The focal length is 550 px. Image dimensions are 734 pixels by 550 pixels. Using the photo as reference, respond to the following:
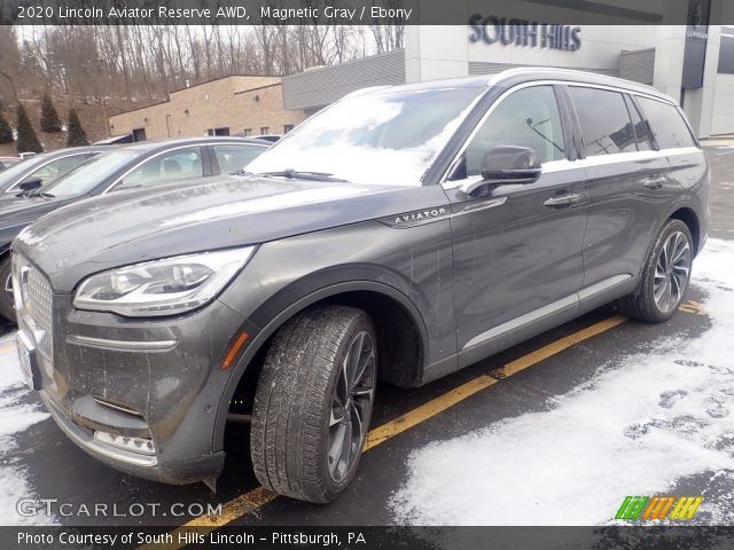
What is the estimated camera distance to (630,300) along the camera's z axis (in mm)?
4336

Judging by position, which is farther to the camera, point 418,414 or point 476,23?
point 476,23

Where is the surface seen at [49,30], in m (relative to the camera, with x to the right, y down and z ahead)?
(-31.53, -24.35, 55.06)

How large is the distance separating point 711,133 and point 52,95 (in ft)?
200

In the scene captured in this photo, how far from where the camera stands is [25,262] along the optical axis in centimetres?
246

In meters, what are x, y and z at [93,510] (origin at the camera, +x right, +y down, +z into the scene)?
(-1.20, 1.04, 2.43)

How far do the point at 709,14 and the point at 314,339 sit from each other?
35.6 meters

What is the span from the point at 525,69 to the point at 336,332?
2.23 m

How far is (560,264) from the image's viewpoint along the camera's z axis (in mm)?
3340

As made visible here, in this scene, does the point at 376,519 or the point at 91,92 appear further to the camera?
the point at 91,92

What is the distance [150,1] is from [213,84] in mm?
18477

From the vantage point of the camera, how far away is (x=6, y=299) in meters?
4.77

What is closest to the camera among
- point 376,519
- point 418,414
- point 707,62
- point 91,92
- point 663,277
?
point 376,519

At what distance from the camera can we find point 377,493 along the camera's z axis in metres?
2.52

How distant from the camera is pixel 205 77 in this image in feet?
214

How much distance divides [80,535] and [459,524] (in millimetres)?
1567

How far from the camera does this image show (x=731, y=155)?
21.3 meters

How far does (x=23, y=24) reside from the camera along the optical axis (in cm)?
5197

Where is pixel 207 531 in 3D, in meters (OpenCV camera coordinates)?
(-0.67, 1.07, 2.31)

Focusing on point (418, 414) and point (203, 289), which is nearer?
point (203, 289)

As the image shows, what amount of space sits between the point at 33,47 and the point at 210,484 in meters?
68.5

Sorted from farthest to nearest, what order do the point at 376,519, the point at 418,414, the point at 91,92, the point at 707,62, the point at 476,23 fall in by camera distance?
1. the point at 91,92
2. the point at 707,62
3. the point at 476,23
4. the point at 418,414
5. the point at 376,519

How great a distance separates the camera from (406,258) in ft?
8.16
